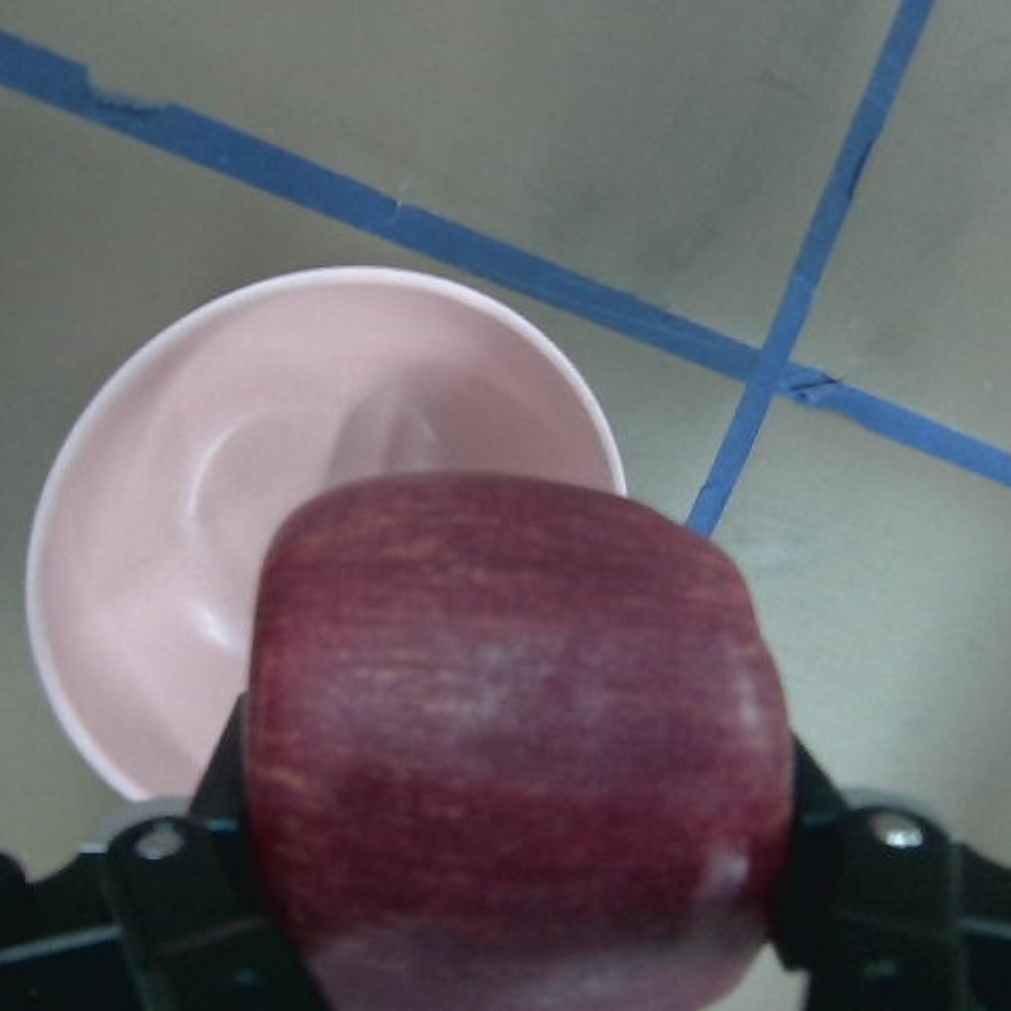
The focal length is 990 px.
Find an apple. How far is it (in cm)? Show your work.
Location: (519, 742)
Opposite edges: (247, 742), (790, 742)
Apparent size = 790 - 247 = 543 px
Real size ~ 6.5 cm
Depth = focal length * real size / apparent size = 990 * 6.5 / 543 = 11.9 cm
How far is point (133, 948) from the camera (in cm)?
8.3
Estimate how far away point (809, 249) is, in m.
0.27
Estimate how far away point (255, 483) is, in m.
0.24
